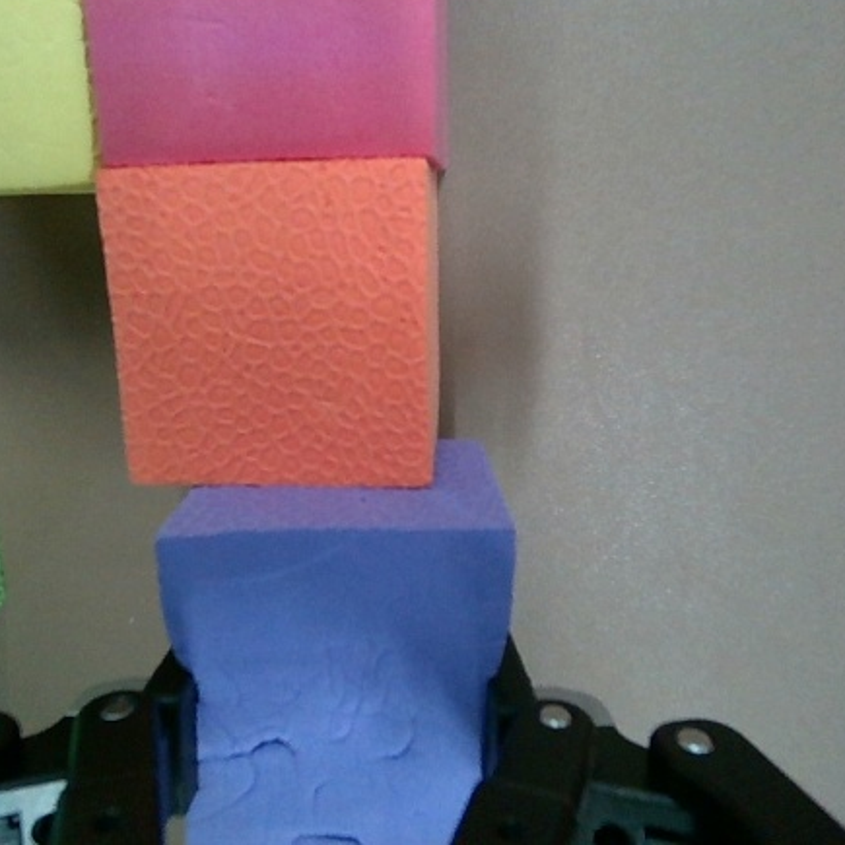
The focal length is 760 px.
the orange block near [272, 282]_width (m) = 0.059
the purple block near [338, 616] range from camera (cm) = 12.5
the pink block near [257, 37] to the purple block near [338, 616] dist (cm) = 9.8
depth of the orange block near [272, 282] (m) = 0.133
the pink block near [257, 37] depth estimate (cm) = 12.5
